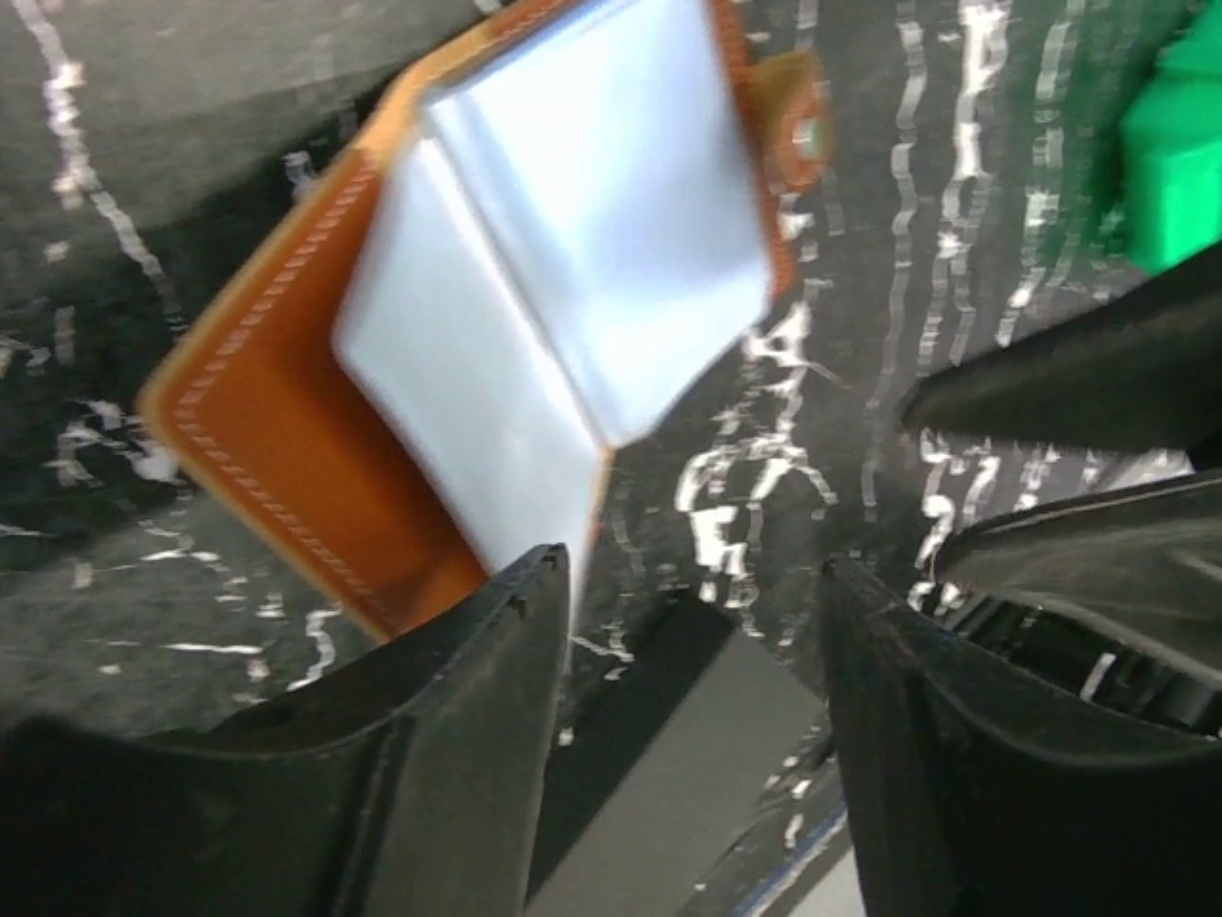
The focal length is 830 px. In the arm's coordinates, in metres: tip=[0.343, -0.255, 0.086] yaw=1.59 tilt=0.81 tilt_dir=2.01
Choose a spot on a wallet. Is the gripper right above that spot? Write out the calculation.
Wallet: at (527, 258)
Where the gripper would land: (522, 451)
Gap right in the image ~ 0.010 m
Gap up in the image ~ 0.040 m
Image right, in the arm's axes = (cos(yaw), sin(yaw)) = (cos(1.59), sin(1.59)) = (-0.019, 1.000)
Image up, in the arm's axes = (-sin(yaw), cos(yaw)) = (-1.000, -0.019)
Move = gap right * image right + gap up * image up = 0.010 * (-0.019, 1.000) + 0.040 * (-1.000, -0.019) = (-0.040, 0.009) m
New position = tip + move = (0.343, -0.255) + (-0.040, 0.009) = (0.303, -0.246) m
Length of the move = sqrt((-0.040)**2 + 0.009**2) = 0.041 m
Lined up (within 0.02 m)? 0.041 >= 0.02, so no
